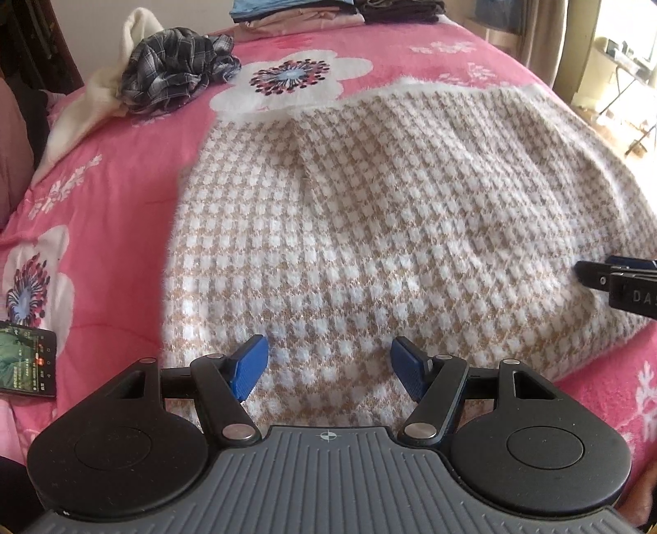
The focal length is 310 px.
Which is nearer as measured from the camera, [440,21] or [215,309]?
[215,309]

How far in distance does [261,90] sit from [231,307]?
34.9 cm

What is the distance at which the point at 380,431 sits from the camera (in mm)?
63

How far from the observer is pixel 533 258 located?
0.17 meters

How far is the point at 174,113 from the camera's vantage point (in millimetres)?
356

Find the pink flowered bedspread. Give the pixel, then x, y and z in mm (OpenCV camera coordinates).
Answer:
(123, 177), at (-241, -116, 291)

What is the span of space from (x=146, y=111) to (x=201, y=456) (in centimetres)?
46.3

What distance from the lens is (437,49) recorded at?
0.42m

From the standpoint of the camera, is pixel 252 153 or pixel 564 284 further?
pixel 252 153

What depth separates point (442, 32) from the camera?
0.49 meters

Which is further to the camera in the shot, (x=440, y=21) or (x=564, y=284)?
(x=440, y=21)

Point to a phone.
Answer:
(25, 357)

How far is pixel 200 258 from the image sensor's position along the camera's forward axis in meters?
0.17

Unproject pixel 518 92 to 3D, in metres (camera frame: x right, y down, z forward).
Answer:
(0.192, -0.188, 0.232)

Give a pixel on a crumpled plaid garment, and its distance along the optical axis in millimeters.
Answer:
[177,68], 346 millimeters

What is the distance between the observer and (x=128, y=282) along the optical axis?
22.0 centimetres

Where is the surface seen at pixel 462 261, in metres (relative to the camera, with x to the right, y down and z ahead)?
(0.077, -0.009, 0.168)

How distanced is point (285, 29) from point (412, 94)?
502mm

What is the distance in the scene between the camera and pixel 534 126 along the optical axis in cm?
21.3

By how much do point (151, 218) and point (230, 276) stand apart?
0.15 meters
